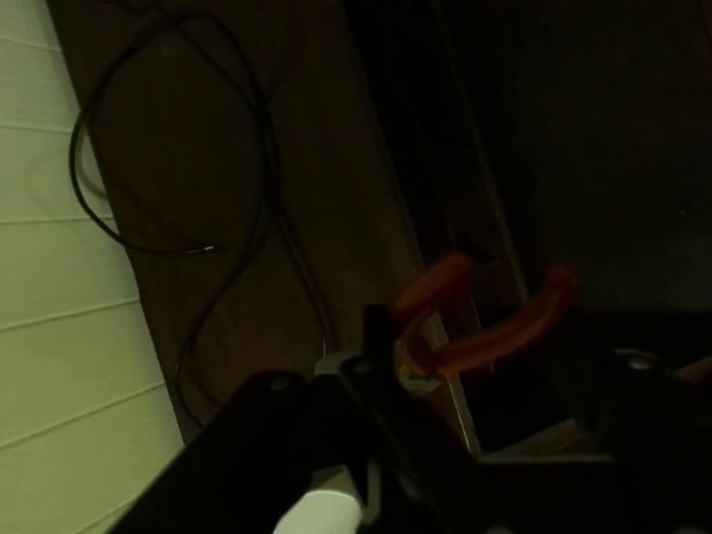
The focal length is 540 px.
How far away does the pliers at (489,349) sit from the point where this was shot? Around 15.5 cm.
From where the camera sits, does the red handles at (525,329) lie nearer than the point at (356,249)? Yes
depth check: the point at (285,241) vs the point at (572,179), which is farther The point at (572,179) is more distant.
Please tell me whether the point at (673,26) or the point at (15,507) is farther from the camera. The more distant is the point at (673,26).
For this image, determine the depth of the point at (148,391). I'd estimate 49.8 cm.
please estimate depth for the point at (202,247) Roughly 45.5 cm.
